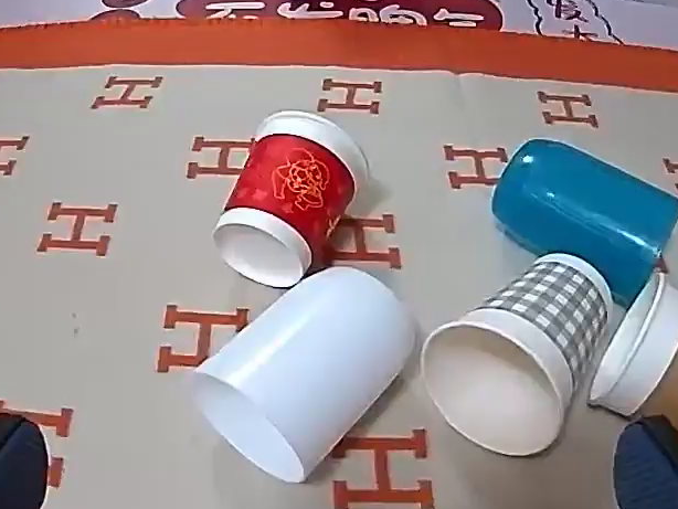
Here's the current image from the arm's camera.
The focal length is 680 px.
(1) To tow the red paper cup located at [304, 171] over to the blue plastic cup located at [555, 201], which way should the robot drag it, right or left?
1: left
2: right
Solution: 2
(2) To put a marker next to the white plastic cup located at [310, 366] on the side farthest from the blue plastic cup located at [555, 201], should it go on the left or right of the white plastic cup located at [310, 366] in the photo?
1: right
2: left
Solution: 2
